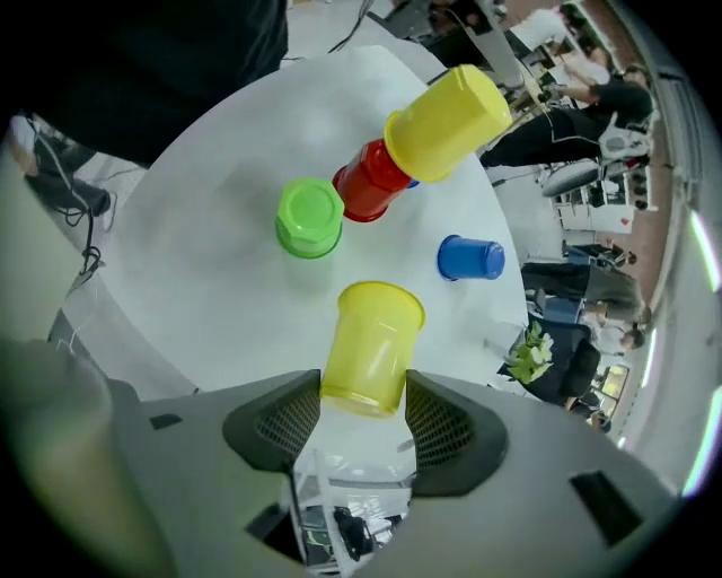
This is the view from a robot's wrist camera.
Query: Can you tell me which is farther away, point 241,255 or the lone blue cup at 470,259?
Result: lone blue cup at 470,259
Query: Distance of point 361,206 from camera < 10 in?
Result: Yes.
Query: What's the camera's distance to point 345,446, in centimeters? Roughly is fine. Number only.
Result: 28
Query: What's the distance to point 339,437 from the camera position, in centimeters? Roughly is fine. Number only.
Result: 27
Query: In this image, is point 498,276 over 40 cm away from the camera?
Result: No.
